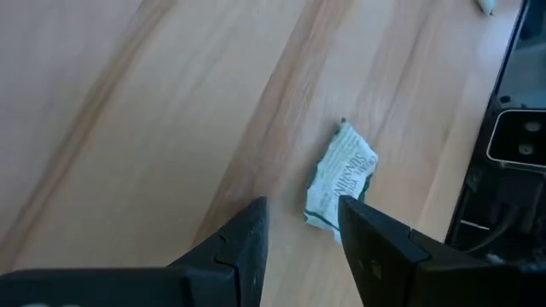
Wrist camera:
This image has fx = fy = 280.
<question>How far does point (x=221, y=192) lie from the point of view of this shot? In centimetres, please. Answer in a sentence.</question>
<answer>The depth is 9.4 cm.</answer>
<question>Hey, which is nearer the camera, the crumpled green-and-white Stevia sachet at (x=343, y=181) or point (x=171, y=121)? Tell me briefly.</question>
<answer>Closer: point (x=171, y=121)</answer>
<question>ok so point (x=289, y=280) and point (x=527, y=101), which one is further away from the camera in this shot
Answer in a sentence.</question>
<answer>My answer is point (x=527, y=101).</answer>
